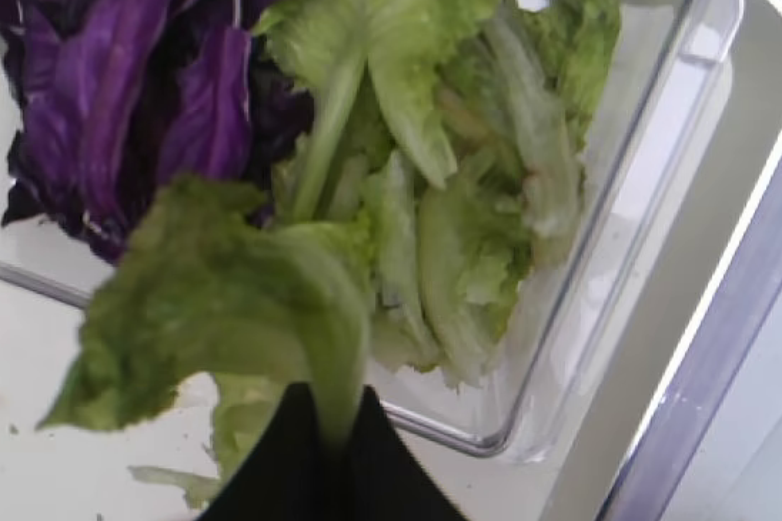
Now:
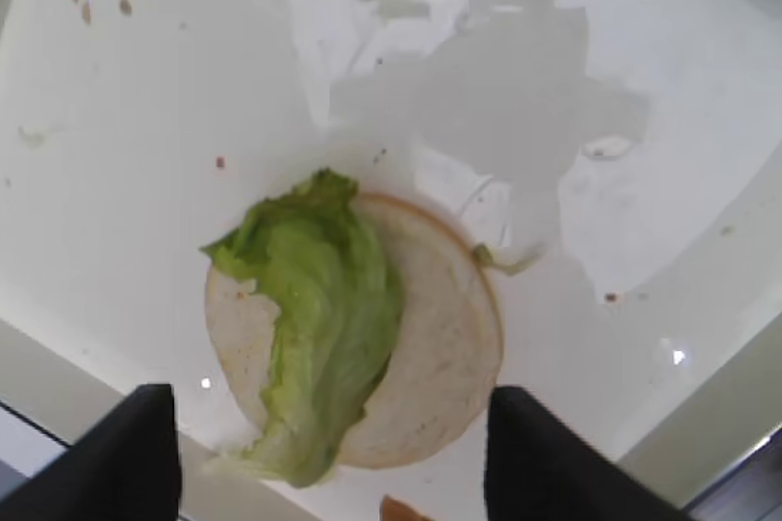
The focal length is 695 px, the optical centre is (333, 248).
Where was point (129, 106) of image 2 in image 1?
[27, 494]
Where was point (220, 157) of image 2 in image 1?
[97, 518]
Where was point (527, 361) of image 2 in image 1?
out of view
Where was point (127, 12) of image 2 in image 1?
[11, 434]
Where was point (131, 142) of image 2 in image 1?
[34, 518]
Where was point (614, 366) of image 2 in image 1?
out of view
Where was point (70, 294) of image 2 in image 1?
out of view
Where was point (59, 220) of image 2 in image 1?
out of view
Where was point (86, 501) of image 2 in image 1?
on the gripper
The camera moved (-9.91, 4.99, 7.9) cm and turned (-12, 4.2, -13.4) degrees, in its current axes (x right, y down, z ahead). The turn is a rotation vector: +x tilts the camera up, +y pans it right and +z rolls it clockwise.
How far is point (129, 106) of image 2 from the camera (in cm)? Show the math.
In image 1: (27, 494)
Lens distortion: small
With the camera's turn undone = (27, 494) rotated by (12, -4.2, 13.4) degrees = (-54, 265)
Parallax in x = -54 − 129 = -183 px
Pixels from centre = -54 − 333 = -387 px
Depth = (focal length × move right − pixels from centre × move ahead) ÷ parallax = (695 × (-9.91) − (-387) × 7.9) ÷ (-183) = (-6887.45 − (-3057.3)) ÷ (-183) = -3830.15 ÷ (-183) = 20.9 cm
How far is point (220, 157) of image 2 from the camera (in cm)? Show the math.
In image 1: (97, 518)
Lens distortion: small
With the camera's turn undone = (97, 518) rotated by (12, -4.2, 13.4) degrees = (13, 302)
Parallax in x = 13 − 220 = -207 px
Pixels from centre = 13 − 333 = -320 px
Depth = (focal length × move right − pixels from centre × move ahead) ÷ parallax = (695 × (-9.91) − (-320) × 7.9) ÷ (-207) = (-6887.45 − (-2528)) ÷ (-207) = -4359.45 ÷ (-207) = 21.1 cm
